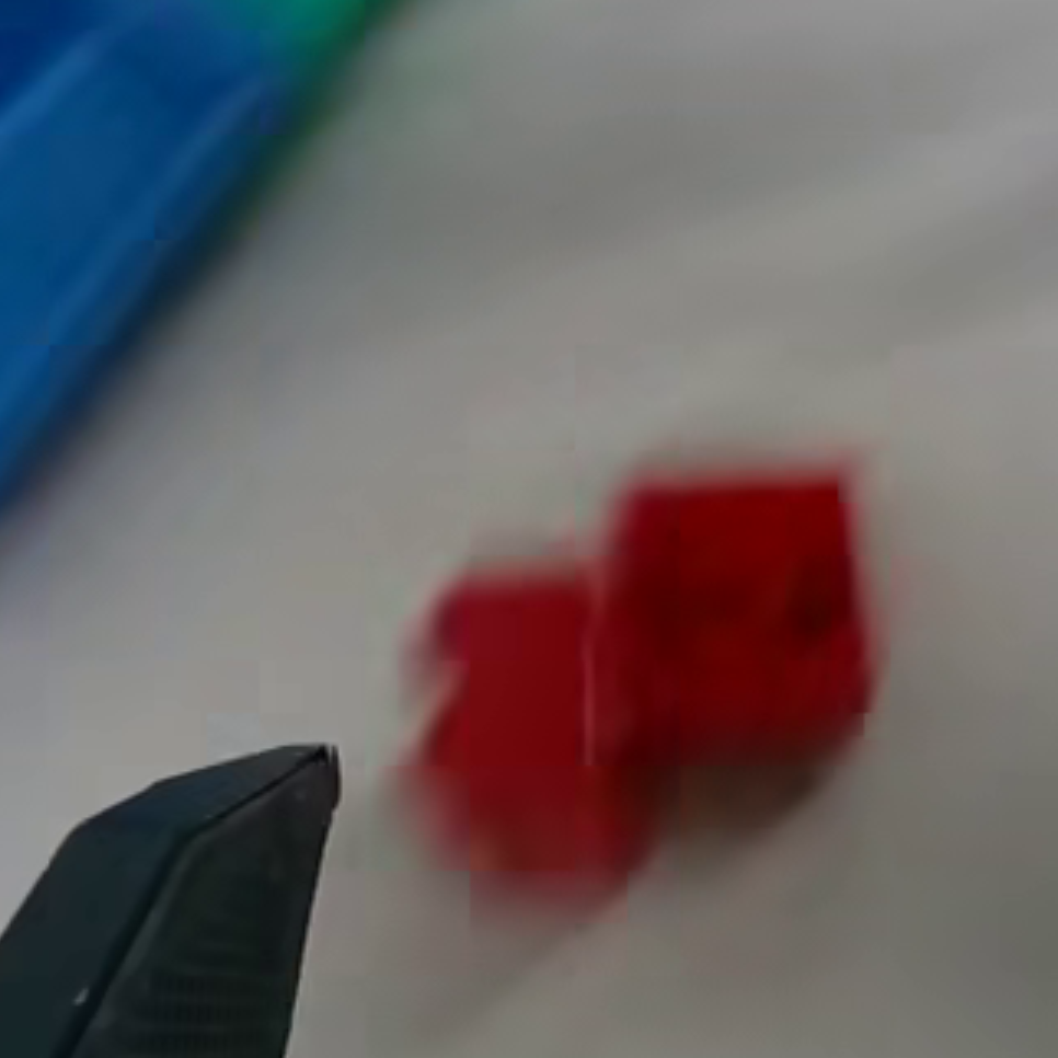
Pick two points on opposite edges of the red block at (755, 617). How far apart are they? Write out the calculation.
True size ≈ 3.6 cm
Edge pixels: (599, 625), (865, 613)
Size in pixels = √((865 - 599)² + (625 - 613)²) = 266 px
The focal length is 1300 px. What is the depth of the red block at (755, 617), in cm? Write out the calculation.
Depth = focal length · true size / size in pixels = 1300 · 3.6 / 266 = 17.6 cm
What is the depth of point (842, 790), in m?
0.17
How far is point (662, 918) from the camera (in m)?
0.17
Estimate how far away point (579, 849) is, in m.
0.17
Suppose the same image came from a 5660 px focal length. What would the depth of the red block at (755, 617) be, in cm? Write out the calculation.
Depth = focal length · true size / size in pixels = 5660 · 3.6 / 266 = 76.6 cm
